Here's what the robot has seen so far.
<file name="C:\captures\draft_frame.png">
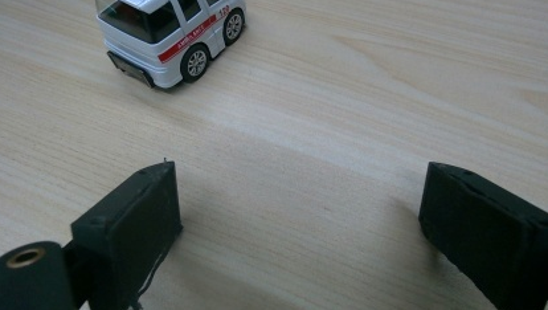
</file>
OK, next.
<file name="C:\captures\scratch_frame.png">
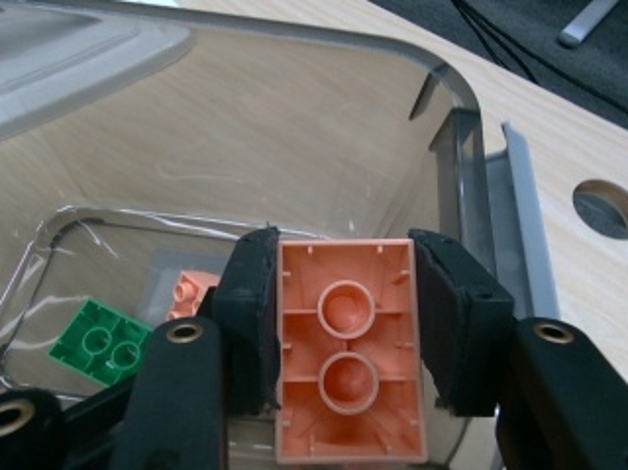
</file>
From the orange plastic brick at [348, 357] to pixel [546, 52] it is 166 centimeters.
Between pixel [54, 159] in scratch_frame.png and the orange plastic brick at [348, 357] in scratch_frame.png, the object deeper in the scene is pixel [54, 159] in scratch_frame.png.
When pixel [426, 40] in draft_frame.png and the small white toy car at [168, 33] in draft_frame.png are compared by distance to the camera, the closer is the small white toy car at [168, 33] in draft_frame.png.
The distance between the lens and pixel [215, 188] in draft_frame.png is 11 centimeters.
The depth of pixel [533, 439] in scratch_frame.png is 6 centimeters.
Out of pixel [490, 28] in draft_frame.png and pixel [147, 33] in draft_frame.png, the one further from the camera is pixel [490, 28] in draft_frame.png.
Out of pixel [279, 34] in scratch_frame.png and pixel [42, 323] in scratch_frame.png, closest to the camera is pixel [279, 34] in scratch_frame.png.
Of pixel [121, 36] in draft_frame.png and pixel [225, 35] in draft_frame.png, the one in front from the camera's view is pixel [121, 36] in draft_frame.png.
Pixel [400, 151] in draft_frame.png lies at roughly 11 centimeters from the camera.
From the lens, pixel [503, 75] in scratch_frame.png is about 36 centimeters away.
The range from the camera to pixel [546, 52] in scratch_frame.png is 141 centimeters.
